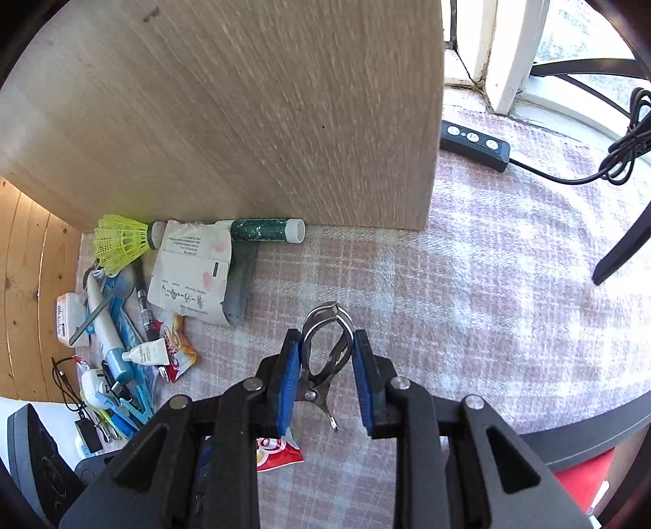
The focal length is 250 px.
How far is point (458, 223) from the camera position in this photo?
133 mm

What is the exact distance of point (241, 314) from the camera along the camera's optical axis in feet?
0.528

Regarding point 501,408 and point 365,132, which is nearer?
point 365,132

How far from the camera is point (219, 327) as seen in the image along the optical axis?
6.69 inches

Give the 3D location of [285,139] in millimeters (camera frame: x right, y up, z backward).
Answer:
(-16, 52, -89)

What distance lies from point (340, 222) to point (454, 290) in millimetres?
78

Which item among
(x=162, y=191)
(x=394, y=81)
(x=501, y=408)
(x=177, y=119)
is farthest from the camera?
(x=162, y=191)

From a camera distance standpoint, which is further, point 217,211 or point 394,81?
point 217,211

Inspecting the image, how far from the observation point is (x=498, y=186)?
127mm

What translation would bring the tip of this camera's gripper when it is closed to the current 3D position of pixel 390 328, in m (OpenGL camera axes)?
(0.036, 0.004, -0.008)

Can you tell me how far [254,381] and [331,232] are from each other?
4.05 inches

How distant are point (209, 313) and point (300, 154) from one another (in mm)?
119

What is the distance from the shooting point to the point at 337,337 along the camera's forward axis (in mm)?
147

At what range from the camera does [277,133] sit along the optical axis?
8.6 centimetres

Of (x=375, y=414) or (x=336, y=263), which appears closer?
(x=375, y=414)

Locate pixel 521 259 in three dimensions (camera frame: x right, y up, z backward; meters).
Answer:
(0.118, 0.007, -0.118)

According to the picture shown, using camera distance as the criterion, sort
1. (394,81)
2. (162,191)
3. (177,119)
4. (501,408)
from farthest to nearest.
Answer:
(162,191) → (501,408) → (177,119) → (394,81)

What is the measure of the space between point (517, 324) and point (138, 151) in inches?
9.32

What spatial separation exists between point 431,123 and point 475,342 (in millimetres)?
116

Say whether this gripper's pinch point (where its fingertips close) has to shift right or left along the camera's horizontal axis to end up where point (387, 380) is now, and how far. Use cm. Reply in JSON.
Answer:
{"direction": "right", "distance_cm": 2.1}

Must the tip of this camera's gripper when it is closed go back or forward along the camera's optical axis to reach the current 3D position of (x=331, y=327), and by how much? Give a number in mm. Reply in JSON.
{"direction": "forward", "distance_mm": 20}

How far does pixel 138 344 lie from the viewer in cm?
18.9

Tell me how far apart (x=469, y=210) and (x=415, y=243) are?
41mm

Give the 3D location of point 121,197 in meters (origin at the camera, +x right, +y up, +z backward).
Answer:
(-0.168, 0.061, -0.149)

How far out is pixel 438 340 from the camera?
129mm

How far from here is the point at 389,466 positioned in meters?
0.123

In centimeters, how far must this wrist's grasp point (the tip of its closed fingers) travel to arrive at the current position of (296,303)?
3.6
